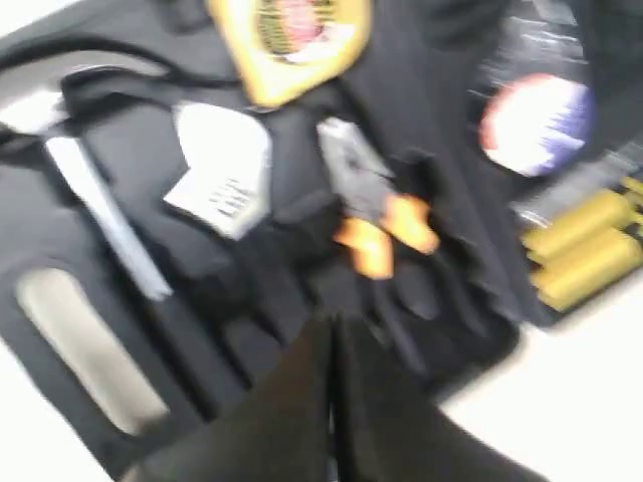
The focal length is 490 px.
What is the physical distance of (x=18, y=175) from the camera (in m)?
0.20

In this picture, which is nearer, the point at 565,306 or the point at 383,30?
the point at 383,30

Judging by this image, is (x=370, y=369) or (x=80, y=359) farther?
(x=80, y=359)

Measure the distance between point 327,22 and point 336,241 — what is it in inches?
4.01

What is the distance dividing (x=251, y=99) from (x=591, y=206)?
20.1 centimetres

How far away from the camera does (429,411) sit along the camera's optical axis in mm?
75

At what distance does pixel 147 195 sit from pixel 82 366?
0.08m

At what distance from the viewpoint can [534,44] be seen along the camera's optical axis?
249 millimetres

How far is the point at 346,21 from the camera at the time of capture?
22.1 centimetres

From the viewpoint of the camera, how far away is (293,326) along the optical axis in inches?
9.60

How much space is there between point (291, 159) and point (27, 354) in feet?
0.47

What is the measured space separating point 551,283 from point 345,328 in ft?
0.72

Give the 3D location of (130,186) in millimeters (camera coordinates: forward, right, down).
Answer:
(215, -82, -15)

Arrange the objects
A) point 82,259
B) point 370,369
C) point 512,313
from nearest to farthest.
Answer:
point 370,369, point 82,259, point 512,313

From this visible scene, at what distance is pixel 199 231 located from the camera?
0.742 ft

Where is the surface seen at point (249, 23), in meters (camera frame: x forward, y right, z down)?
(0.210, -0.030, -0.083)

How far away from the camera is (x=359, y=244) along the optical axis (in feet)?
0.82

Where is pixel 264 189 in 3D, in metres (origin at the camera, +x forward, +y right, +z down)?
(0.229, -0.026, -0.015)

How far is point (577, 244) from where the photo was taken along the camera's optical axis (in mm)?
286

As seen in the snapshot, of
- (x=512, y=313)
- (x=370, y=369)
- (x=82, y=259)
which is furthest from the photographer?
(x=512, y=313)

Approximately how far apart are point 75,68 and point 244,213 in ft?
0.30

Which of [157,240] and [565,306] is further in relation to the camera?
[565,306]

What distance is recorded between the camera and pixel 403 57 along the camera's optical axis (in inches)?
9.19
